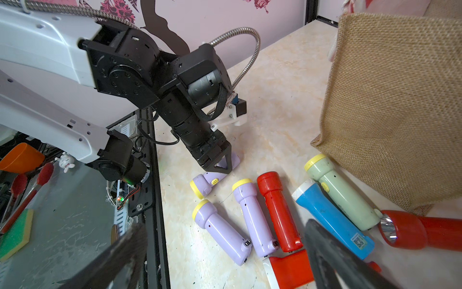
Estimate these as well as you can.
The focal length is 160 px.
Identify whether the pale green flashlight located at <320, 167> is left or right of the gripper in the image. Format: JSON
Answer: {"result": "right"}
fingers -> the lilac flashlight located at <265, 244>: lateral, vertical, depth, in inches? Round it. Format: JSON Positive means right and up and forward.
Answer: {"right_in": 3, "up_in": -7, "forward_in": 4}
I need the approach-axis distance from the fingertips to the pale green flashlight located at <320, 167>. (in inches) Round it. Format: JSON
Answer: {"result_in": 7}
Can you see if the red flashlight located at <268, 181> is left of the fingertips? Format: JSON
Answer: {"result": false}
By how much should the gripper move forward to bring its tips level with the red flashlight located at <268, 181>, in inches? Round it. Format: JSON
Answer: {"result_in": 7}
